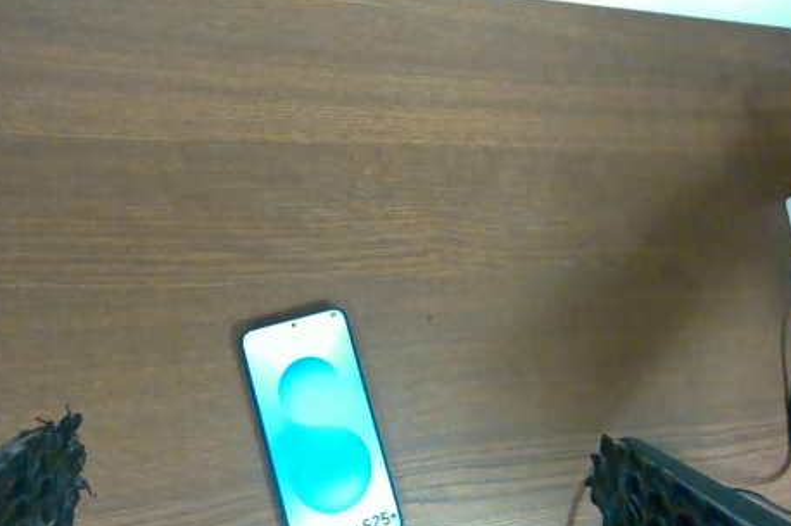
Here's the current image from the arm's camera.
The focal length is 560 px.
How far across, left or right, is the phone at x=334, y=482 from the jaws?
left: 0.3 inches
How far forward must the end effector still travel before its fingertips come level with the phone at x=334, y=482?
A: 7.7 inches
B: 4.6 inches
A: 7.7 inches
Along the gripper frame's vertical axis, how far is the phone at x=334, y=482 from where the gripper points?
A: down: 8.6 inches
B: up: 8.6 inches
A: down: 8.6 inches
